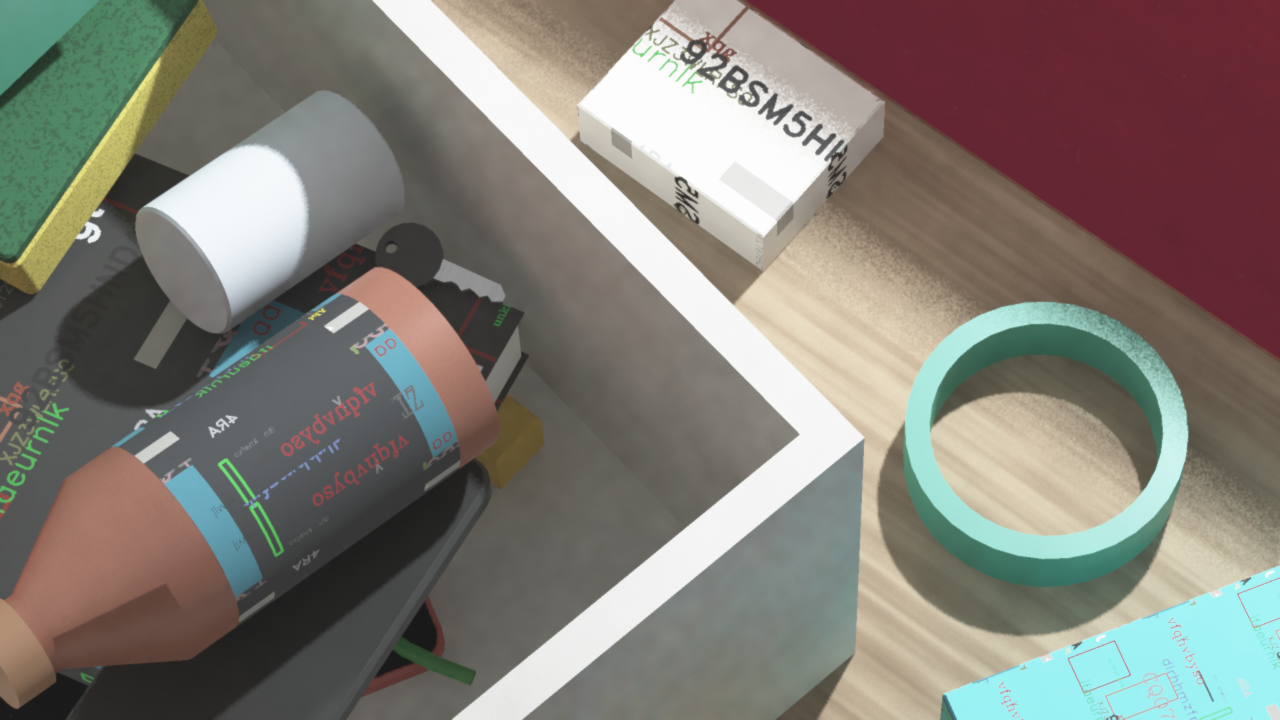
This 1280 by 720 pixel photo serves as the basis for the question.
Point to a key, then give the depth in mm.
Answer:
(429, 262), 1356 mm

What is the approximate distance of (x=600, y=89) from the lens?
57.40 inches

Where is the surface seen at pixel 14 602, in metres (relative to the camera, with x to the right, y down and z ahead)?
(-0.180, 0.070, 1.239)

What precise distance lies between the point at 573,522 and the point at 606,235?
0.169 m

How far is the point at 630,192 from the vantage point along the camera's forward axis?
4.826ft

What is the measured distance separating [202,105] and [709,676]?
0.311m

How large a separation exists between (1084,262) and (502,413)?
0.678 ft

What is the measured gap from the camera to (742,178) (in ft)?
4.730

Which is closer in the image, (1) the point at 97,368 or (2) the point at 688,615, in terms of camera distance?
(2) the point at 688,615

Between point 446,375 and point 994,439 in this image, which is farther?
point 994,439

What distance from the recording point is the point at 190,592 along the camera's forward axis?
123.4 cm

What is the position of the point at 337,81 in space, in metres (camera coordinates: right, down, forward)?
(-0.099, -0.091, 1.403)

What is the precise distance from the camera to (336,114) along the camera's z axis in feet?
4.418

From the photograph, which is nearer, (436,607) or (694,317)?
(694,317)

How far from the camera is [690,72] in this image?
1.460 m

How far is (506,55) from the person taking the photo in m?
1.495

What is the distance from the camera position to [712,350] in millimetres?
1261
